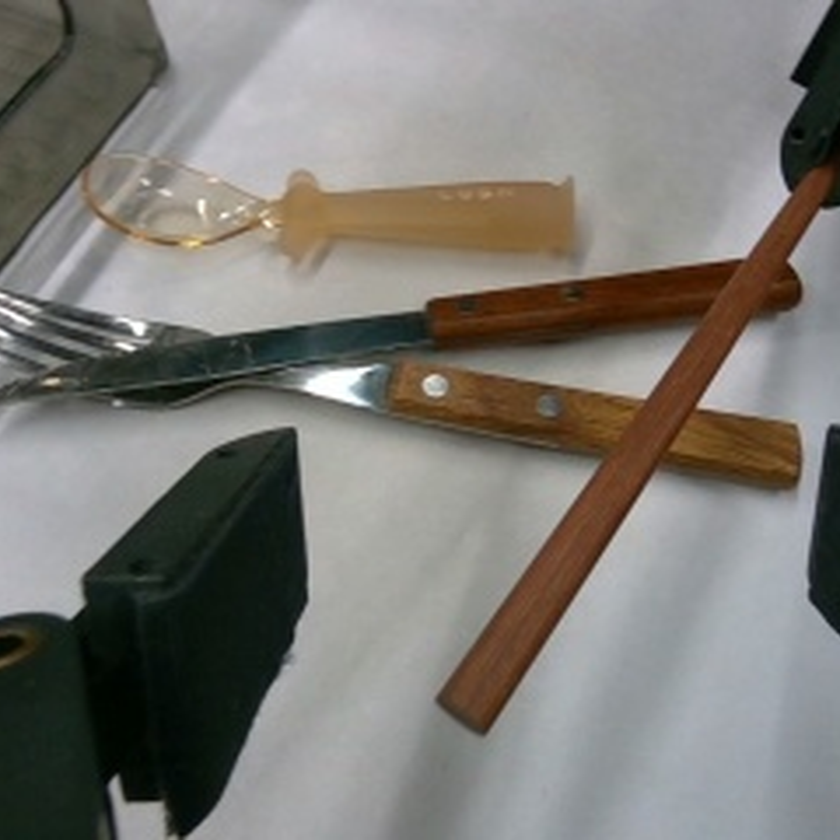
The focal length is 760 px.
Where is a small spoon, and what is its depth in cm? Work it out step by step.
Pixel: (159, 201)
Opposite edges: (87, 200), (573, 228)
Apparent size = √((573 - 87)² + (228 - 200)²) = 487 px
True size ≈ 13.7 cm
Distance = focal length · true size / apparent size = 760 · 13.7 / 487 = 21.4 cm
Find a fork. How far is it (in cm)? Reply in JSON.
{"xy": [19, 330], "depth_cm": 19.1}
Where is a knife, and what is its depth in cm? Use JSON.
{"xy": [554, 309], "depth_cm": 18.9}
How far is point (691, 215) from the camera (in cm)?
22.2
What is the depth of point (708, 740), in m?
0.159
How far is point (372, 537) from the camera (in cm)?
17.5
